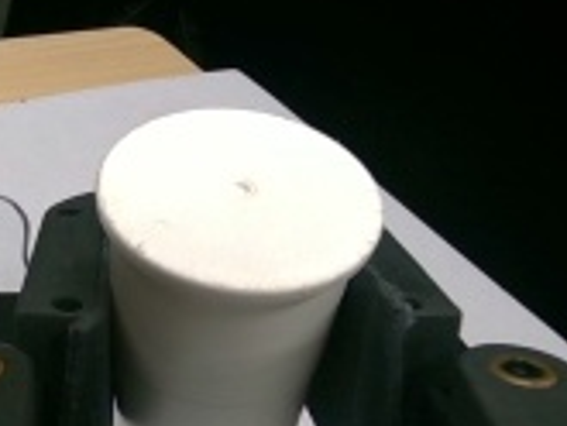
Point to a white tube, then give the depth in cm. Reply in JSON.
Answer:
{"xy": [231, 355], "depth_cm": 8.5}

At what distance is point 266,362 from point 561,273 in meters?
0.776

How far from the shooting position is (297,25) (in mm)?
1012

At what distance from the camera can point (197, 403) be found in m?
0.091

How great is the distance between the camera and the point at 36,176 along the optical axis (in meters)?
0.394

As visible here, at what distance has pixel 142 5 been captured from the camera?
127.3 centimetres

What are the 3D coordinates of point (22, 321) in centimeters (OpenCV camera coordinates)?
(-2.9, 1.2, 7.9)

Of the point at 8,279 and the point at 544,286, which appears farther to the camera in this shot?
the point at 544,286

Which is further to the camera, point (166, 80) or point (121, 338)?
point (166, 80)

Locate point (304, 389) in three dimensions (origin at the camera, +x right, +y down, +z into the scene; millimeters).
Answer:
(2, 23, 99)

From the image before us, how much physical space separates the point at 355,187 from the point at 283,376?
25 millimetres

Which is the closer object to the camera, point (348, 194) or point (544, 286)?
point (348, 194)

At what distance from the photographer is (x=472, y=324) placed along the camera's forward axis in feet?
1.488

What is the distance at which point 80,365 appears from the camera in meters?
0.078

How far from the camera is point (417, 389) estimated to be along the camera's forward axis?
0.088 meters

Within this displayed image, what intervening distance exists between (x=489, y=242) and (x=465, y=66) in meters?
0.190

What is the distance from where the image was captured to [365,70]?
937 millimetres

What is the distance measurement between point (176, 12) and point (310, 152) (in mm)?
1181
